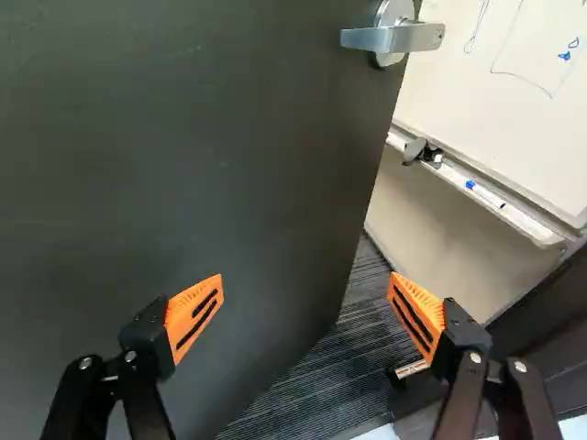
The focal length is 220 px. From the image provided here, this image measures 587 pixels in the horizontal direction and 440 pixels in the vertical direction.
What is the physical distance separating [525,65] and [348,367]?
42.65 inches

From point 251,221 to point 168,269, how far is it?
12.5cm

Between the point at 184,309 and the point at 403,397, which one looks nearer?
the point at 184,309

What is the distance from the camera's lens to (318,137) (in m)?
0.33

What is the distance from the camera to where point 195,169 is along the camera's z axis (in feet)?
0.77

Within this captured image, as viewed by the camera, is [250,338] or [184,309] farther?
[250,338]

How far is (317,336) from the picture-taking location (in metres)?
0.90

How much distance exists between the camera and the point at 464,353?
0.10 metres

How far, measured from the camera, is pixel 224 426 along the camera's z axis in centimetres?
72.5

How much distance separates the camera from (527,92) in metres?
0.49

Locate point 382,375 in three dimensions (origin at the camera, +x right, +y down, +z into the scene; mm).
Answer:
(324, 586, 864)

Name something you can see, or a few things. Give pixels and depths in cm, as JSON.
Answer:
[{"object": "silver handle", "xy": [393, 38], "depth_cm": 22.8}, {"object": "marker tray", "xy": [486, 193], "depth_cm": 60.0}, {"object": "whiteboard", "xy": [514, 72], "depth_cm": 51.1}, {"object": "door", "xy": [183, 164], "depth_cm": 22.5}]

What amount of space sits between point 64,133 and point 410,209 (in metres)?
1.19

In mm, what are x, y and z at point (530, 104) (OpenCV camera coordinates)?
(537, -291, 489)

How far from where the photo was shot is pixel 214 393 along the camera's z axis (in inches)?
21.07

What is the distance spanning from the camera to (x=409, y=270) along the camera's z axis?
45.41 inches

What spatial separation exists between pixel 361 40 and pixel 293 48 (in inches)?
3.05

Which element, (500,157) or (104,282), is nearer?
(104,282)
